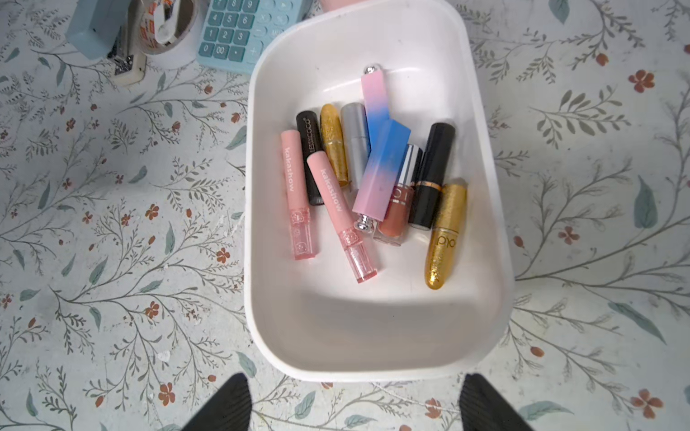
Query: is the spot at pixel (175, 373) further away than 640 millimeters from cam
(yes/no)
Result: No
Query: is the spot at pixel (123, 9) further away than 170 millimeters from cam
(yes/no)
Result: Yes
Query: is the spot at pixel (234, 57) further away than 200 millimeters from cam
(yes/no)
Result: Yes
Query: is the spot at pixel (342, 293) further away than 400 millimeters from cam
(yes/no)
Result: No
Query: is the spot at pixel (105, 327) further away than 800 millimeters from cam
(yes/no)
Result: No
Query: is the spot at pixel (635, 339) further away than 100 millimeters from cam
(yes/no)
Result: Yes
